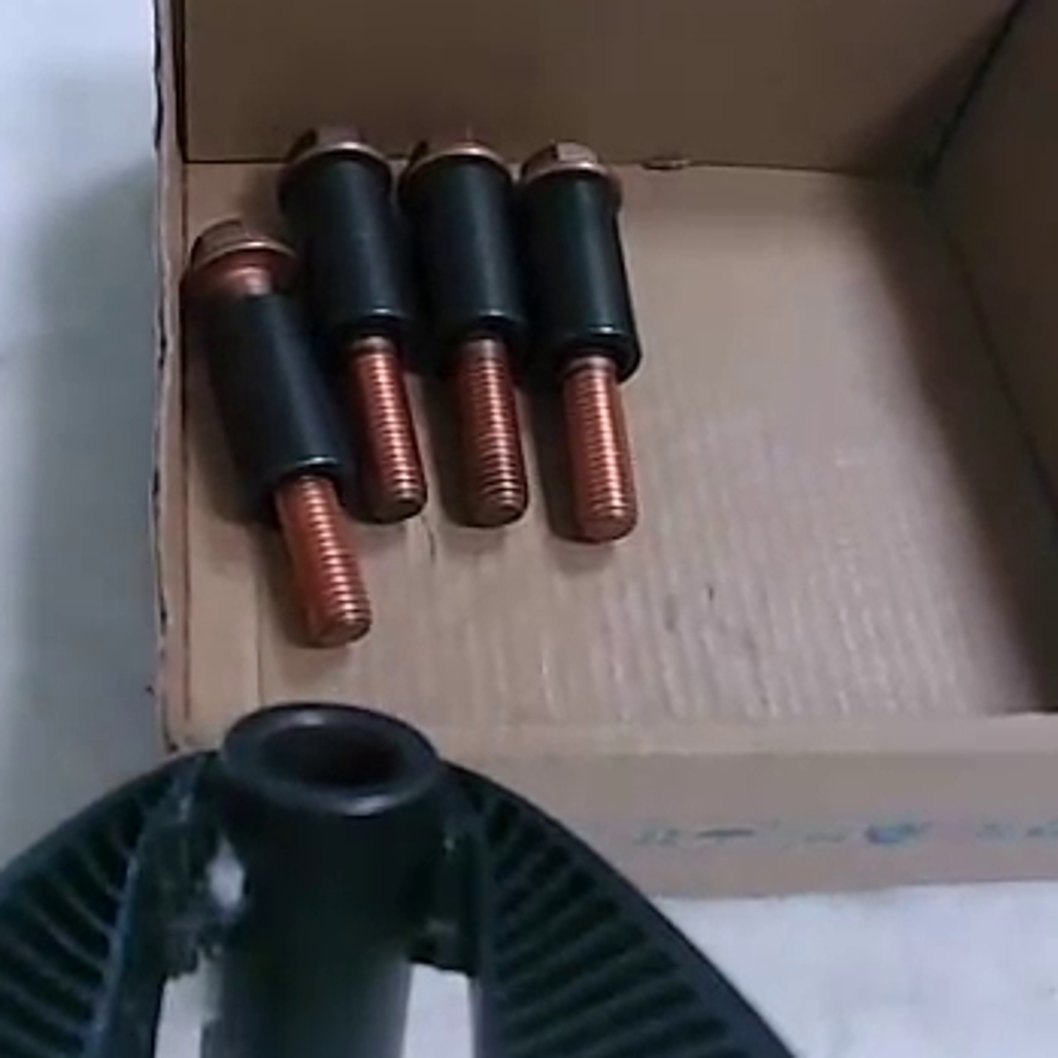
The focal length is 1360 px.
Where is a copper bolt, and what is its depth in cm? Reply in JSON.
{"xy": [483, 377], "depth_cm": 22.3}
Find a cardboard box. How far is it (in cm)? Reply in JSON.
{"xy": [956, 607], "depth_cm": 22.0}
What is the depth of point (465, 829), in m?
0.120
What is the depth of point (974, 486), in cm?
23.2
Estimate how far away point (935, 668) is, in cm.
21.4
